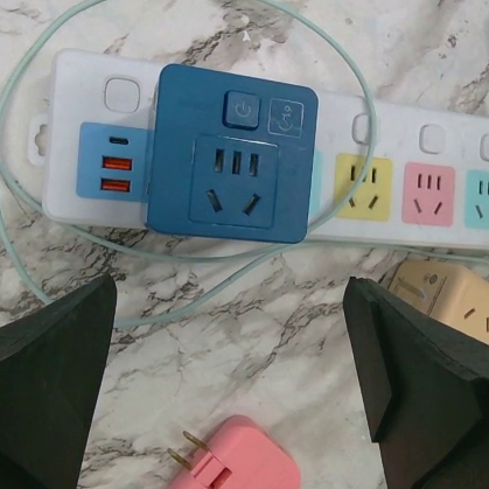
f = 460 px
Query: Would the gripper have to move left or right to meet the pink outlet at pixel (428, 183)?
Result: right
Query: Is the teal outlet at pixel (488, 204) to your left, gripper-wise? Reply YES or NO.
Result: NO
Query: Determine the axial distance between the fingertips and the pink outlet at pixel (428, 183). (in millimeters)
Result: 103 mm
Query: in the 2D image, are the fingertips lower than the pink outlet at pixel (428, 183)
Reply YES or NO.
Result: YES
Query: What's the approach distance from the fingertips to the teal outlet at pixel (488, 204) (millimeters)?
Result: 102 mm
